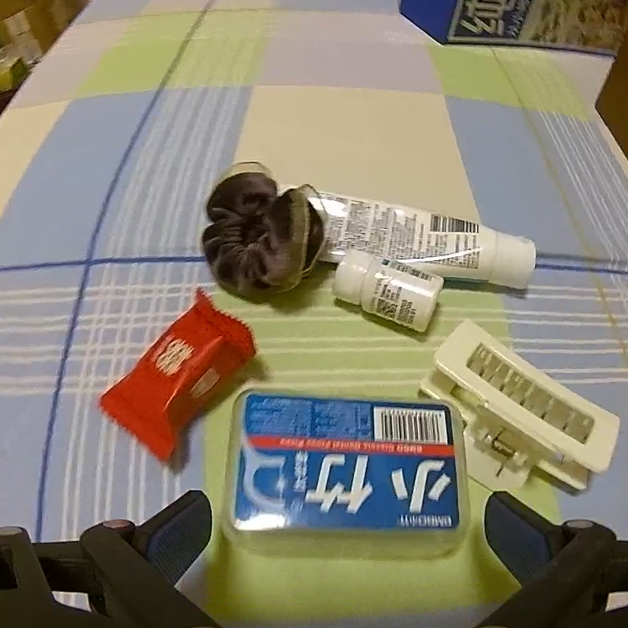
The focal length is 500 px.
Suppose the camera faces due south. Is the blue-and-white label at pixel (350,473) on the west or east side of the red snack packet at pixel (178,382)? west
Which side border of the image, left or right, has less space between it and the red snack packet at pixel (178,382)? left
